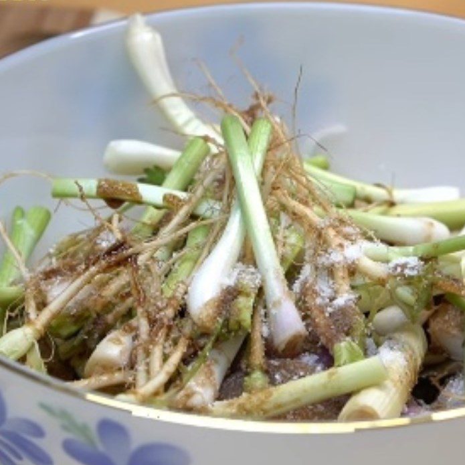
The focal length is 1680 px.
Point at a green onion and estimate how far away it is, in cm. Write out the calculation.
Pixel: (263, 243)
Opposite edges: (227, 115), (294, 352)
Apparent span = √((294 - 227)² + (352 - 115)²) = 246 px
Actual span ≈ 7.0 cm
Distance = focal length · actual span / apparent span = 1680 · 7.0 / 246 = 47.8 cm
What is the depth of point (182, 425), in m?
0.395
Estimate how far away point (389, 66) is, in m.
0.610
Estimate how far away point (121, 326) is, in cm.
48.1
